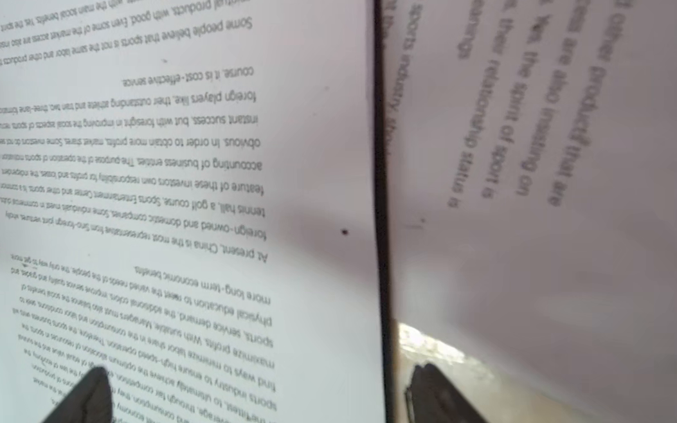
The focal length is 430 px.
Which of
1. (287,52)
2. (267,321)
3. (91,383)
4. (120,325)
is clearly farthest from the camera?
(120,325)

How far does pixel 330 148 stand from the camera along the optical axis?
0.379 ft

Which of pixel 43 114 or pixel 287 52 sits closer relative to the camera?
pixel 287 52

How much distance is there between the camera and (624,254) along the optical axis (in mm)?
104

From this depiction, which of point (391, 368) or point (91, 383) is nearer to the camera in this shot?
point (91, 383)

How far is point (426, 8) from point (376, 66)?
0.055 ft

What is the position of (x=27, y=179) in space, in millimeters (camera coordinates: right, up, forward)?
(-135, 12, 167)

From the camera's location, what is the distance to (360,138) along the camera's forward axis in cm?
11.2

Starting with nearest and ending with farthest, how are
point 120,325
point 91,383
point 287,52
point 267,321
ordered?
point 91,383
point 287,52
point 267,321
point 120,325

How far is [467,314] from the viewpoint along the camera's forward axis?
11.8cm

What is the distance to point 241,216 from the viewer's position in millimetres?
132

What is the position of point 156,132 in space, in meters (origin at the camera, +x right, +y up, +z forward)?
(-0.062, 0.025, 0.135)

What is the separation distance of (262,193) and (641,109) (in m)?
0.09

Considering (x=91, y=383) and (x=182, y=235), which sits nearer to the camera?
(x=91, y=383)

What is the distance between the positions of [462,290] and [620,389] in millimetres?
35

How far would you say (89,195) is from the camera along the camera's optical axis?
0.15 meters

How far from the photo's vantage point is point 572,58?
0.316 feet

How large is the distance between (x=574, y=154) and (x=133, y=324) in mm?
152

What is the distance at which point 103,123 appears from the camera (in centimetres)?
14.2

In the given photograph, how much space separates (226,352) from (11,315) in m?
0.13

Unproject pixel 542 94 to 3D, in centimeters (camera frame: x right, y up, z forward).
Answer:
(4.3, 2.4, 10.0)

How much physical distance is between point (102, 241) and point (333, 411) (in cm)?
10.1

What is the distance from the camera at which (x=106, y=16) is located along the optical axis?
0.13 metres
